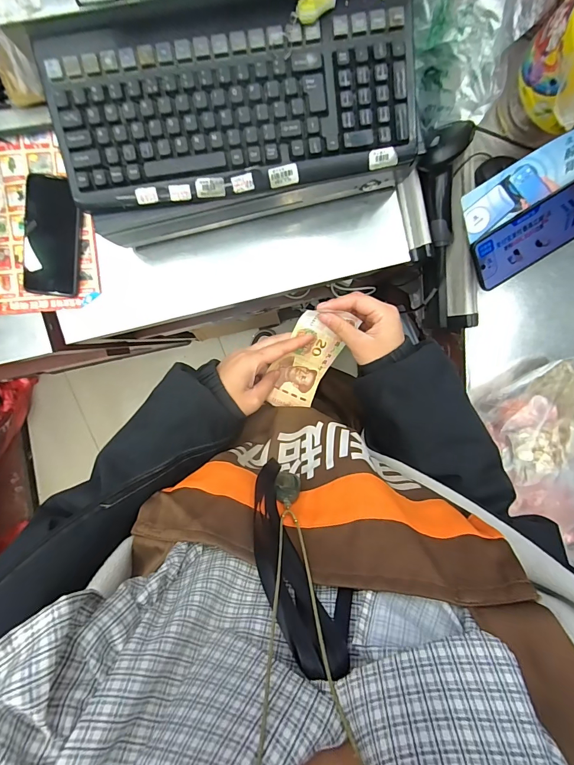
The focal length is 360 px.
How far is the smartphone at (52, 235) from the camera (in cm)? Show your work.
Edge pixels: (54, 176), (50, 295)
Physical size across the line of sight ≈ 17.4 cm
Size in the image = √((54 − 50)² + (295 − 176)²) = 119 px
Depth = focal length × physical size ÷ size in the image = 360 × 17.4 ÷ 119 = 52.6 cm
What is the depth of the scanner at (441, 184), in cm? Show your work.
Edge pixels: (462, 121), (435, 247)
Physical size across the line of sight ≈ 18.0 cm
Size in the image = √((462 − 435)² + (247 − 121)²) = 129 px
Depth = focal length × physical size ÷ size in the image = 360 × 18.0 ÷ 129 = 50.2 cm
